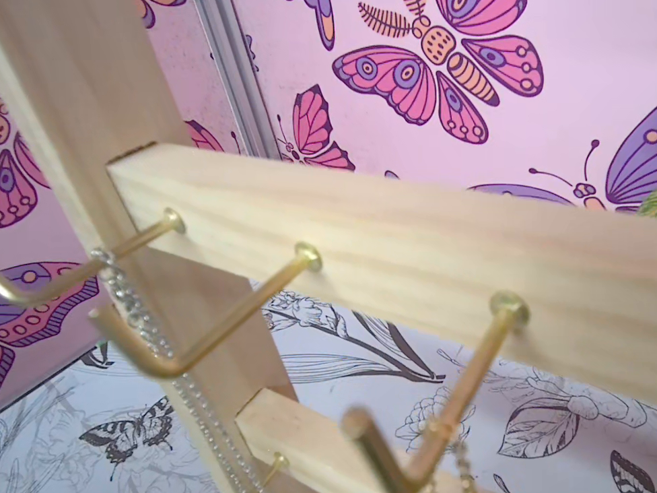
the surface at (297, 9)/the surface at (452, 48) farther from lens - the surface at (297, 9)
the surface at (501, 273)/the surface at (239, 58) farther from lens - the surface at (239, 58)
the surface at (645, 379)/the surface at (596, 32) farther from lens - the surface at (596, 32)
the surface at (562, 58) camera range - 34.1 centimeters
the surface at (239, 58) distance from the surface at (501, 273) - 62.6 centimeters
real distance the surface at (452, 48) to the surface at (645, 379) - 40.9 centimeters
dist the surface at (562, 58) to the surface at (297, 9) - 30.4 centimeters
